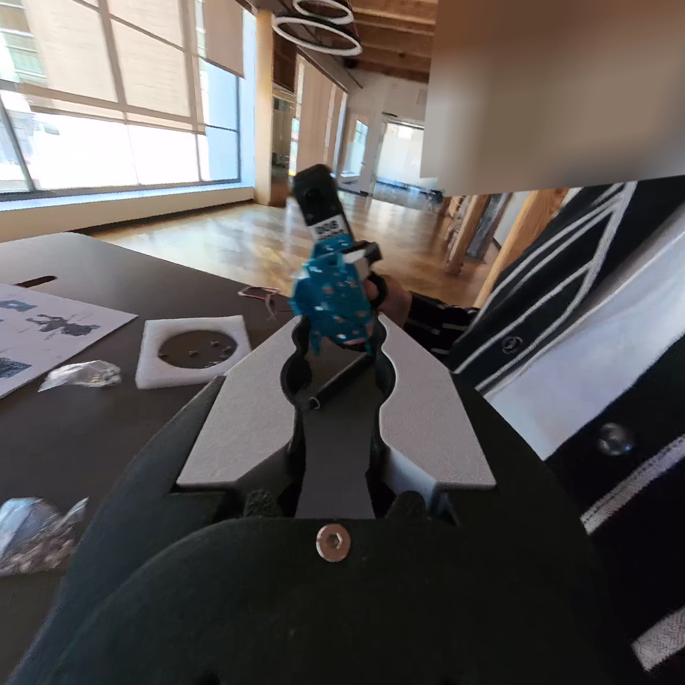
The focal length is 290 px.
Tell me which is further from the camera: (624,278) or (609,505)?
(624,278)

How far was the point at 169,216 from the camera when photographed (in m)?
4.148

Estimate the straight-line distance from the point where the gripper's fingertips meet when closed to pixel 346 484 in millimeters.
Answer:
171

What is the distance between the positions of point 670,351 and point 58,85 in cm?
463.9

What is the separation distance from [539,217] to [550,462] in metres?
2.242

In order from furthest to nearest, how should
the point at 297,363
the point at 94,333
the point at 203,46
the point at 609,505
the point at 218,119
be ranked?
the point at 218,119, the point at 203,46, the point at 94,333, the point at 609,505, the point at 297,363

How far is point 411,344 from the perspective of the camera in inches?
4.30

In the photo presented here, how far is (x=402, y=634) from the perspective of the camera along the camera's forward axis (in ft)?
0.133

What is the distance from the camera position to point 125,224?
3.553 metres

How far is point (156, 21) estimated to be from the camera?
11.164 ft

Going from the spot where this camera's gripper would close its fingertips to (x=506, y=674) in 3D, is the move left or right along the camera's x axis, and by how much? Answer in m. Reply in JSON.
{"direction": "right", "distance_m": 0.022}

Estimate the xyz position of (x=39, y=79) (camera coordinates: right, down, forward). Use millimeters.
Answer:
(-2779, -2413, 2632)

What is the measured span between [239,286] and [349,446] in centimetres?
36.6

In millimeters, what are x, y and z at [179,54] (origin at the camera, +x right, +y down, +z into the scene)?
(-2145, -3798, 3794)

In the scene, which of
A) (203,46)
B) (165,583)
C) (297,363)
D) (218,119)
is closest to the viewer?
(165,583)

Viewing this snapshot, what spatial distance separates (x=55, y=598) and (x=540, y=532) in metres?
0.256

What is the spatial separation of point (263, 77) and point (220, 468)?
21.947 ft

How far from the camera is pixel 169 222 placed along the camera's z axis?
3.958 meters

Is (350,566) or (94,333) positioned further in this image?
(94,333)

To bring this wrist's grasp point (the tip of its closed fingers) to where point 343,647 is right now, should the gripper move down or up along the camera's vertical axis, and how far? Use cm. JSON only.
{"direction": "down", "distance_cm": 5.6}

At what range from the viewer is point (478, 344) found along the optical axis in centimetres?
28.7

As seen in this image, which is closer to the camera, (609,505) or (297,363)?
(297,363)

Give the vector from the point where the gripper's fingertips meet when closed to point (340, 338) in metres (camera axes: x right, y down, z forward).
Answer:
(0.000, 0.012, 0.004)

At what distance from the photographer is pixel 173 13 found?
11.589ft

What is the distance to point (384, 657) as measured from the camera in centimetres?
3.9

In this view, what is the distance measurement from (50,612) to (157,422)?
132mm

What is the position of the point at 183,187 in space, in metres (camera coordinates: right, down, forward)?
(-2.487, -2.420, 4.497)
